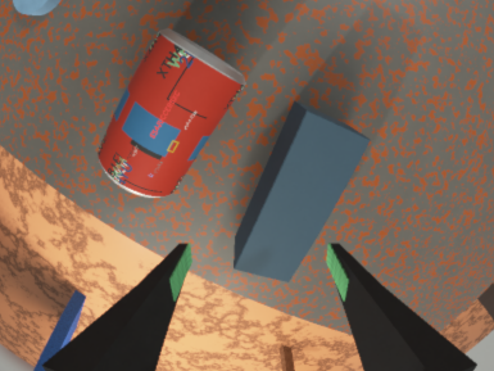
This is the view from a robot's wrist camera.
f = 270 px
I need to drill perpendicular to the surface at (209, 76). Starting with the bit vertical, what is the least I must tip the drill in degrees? Approximately 24 deg.
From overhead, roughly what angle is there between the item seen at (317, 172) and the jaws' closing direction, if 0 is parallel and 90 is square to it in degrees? Approximately 68 deg.
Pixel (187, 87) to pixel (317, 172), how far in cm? Approximately 11.2cm.
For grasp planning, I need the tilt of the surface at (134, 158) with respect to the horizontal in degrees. Approximately 0 deg.
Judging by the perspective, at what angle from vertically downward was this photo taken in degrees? Approximately 25 deg.
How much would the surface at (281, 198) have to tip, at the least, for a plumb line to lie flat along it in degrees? Approximately 90 deg.
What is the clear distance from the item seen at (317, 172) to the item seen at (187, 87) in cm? Approximately 4.5cm.
